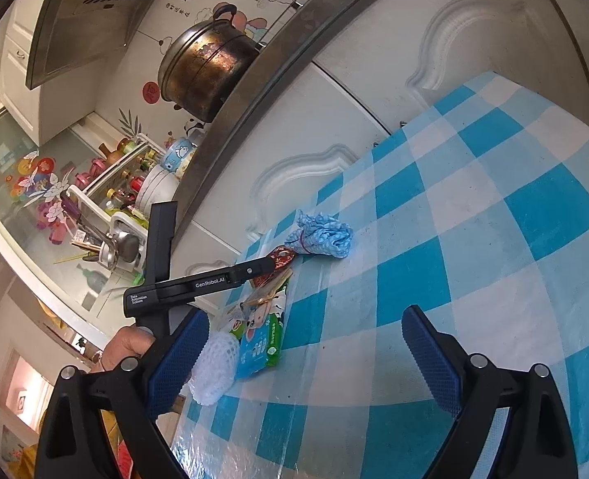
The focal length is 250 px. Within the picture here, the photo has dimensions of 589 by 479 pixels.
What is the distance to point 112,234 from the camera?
628mm

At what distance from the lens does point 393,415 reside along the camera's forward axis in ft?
0.359

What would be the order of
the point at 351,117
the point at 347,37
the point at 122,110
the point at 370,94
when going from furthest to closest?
1. the point at 122,110
2. the point at 351,117
3. the point at 370,94
4. the point at 347,37

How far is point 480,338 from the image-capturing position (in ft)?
0.321

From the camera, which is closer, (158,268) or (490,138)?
(490,138)

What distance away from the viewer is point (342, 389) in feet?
0.494

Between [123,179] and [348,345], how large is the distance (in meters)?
0.883

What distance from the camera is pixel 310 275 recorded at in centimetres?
27.9

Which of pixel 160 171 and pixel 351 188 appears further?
pixel 160 171

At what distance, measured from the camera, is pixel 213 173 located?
1.422 ft

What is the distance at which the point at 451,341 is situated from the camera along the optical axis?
0.077 meters

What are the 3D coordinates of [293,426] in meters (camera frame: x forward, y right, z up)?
(0.159, -0.003, -0.147)

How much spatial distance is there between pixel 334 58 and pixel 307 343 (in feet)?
1.122

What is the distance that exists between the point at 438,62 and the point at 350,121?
0.161m

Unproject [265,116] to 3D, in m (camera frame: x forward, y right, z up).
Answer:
(0.352, -0.046, 0.187)

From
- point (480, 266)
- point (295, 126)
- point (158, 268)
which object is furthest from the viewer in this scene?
point (295, 126)

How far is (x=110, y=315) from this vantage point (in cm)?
69.8

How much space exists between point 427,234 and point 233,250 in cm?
48.4

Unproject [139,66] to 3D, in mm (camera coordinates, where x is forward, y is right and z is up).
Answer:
(740, -676, 736)

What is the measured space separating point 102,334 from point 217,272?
2.474 ft

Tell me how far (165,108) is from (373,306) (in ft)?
3.677

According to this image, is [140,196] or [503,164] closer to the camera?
[503,164]

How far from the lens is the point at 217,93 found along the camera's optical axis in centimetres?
48.4
